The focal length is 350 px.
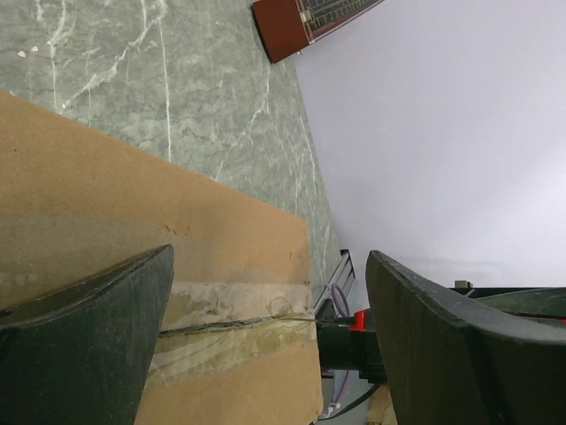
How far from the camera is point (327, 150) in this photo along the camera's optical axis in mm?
735

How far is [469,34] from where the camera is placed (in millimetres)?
588

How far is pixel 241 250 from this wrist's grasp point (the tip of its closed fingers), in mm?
68

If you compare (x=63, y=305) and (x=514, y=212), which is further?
(x=514, y=212)

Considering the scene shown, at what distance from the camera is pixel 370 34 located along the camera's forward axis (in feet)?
2.114

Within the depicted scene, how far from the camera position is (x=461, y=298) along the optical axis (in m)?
0.092

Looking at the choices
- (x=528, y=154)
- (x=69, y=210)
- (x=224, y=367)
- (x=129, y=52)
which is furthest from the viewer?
(x=528, y=154)

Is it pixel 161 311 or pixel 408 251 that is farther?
pixel 408 251

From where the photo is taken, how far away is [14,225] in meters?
0.105

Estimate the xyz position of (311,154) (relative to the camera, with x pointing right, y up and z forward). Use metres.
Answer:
(0.059, 0.118, 0.681)

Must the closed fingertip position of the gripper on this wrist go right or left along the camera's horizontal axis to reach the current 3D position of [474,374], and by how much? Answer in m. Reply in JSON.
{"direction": "right", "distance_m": 0.042}

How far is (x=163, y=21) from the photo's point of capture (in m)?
0.341

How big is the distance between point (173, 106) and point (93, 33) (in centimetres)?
8.9

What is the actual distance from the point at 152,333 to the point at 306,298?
174 millimetres

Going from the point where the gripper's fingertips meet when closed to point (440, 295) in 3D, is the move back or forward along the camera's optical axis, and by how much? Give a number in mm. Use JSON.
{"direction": "back", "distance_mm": 56}

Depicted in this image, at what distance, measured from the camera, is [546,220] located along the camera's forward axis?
2.030 ft

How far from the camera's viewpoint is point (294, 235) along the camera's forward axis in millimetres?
282

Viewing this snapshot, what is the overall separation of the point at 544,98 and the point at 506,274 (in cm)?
32.5

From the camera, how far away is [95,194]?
0.131m

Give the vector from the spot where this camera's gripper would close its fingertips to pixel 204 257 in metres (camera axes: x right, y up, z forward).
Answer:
(-0.035, -0.005, 0.034)

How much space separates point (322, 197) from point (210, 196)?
0.517 meters

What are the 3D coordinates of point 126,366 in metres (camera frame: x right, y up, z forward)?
(-0.048, -0.047, 0.106)

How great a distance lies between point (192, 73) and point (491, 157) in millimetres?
543

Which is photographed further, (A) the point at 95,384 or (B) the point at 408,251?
(B) the point at 408,251

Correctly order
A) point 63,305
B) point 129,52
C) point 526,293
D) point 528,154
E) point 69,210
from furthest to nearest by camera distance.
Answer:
1. point 528,154
2. point 129,52
3. point 526,293
4. point 69,210
5. point 63,305

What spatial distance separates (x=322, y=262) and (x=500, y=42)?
0.480 m

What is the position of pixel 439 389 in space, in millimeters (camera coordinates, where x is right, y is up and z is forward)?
(36, -40, 78)
